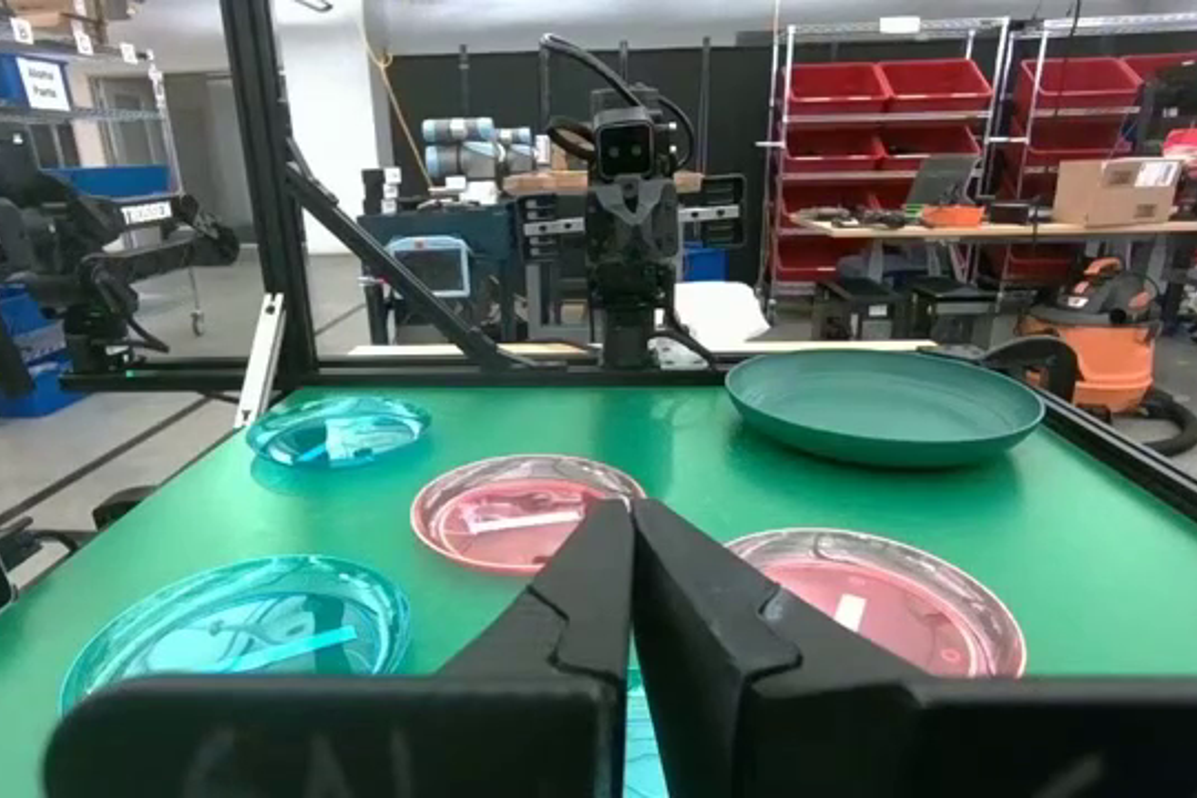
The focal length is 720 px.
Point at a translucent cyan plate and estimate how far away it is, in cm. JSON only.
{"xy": [298, 612], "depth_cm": 38.8}
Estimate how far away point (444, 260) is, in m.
2.721
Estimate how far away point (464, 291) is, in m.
2.761
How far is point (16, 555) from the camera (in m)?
0.423
